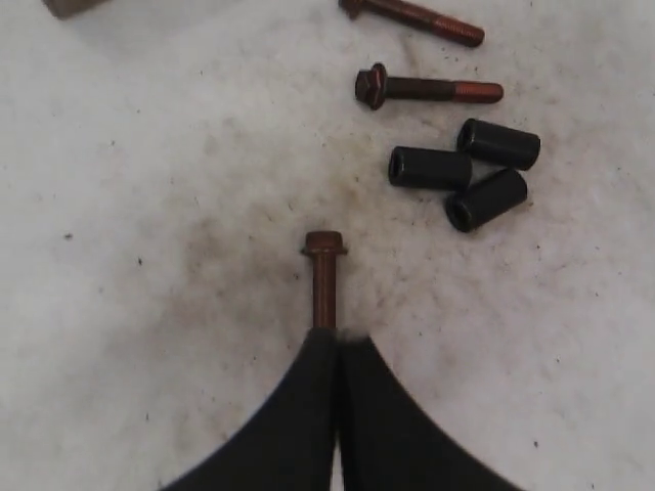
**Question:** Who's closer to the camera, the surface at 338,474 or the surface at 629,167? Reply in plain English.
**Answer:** The surface at 338,474 sits closer.

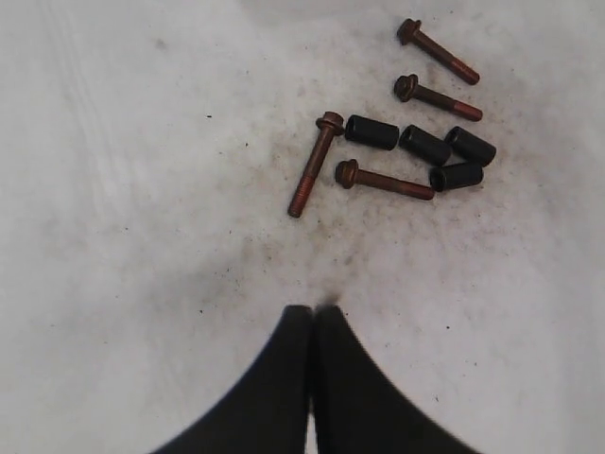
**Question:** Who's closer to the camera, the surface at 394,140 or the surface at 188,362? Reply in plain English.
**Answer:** The surface at 188,362 sits closer.

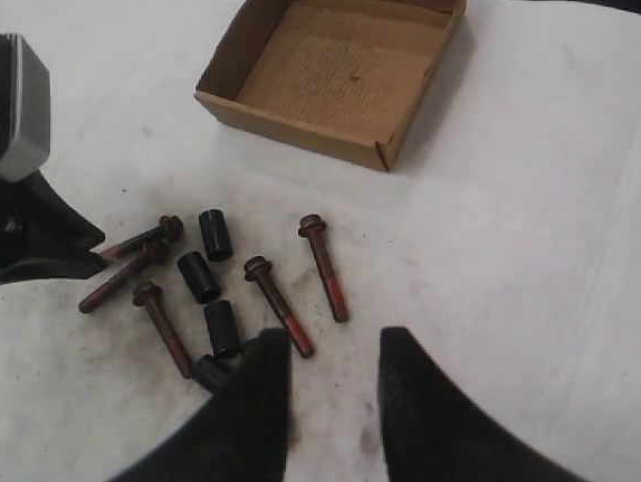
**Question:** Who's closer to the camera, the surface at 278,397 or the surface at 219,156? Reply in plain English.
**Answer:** The surface at 278,397 sits closer.

